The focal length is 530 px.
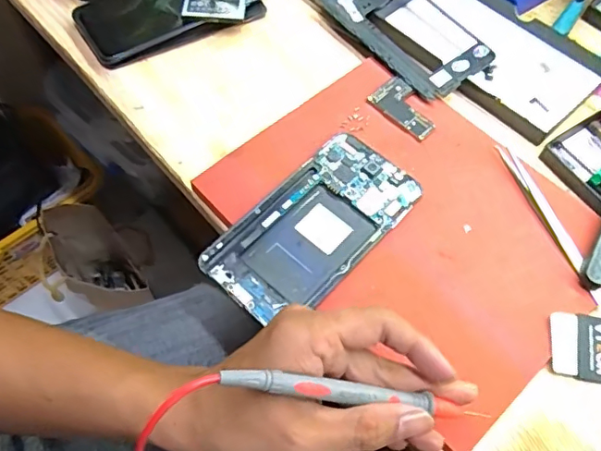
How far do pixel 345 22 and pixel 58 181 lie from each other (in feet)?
2.825

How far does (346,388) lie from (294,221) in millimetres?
138

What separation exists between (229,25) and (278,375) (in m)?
0.332

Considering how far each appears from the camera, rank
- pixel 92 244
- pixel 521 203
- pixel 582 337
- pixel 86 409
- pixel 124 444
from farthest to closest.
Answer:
pixel 92 244 → pixel 124 444 → pixel 521 203 → pixel 582 337 → pixel 86 409

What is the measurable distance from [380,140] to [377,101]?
3.7 cm

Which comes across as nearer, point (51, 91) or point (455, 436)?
point (455, 436)

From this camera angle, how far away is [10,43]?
3.076ft

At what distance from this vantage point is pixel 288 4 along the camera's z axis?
1.554 ft

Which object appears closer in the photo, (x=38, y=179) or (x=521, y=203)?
(x=521, y=203)

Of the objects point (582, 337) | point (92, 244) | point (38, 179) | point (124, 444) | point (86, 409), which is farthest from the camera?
point (38, 179)

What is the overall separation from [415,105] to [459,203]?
9.2cm

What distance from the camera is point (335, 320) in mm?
252

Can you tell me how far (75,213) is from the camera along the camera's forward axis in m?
0.882

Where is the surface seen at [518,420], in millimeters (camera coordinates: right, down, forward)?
(128, 114, 309)

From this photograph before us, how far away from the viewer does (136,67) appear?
1.437 feet

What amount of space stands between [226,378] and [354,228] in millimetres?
160

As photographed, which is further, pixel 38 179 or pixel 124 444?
pixel 38 179

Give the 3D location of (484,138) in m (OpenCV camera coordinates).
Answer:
(0.141, -0.067, 0.401)

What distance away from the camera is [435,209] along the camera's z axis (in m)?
0.366

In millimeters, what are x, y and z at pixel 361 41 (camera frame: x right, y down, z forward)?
(51, -153, 437)

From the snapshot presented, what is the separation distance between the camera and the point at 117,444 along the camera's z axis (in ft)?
1.371

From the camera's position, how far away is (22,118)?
1021mm

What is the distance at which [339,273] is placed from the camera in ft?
1.113
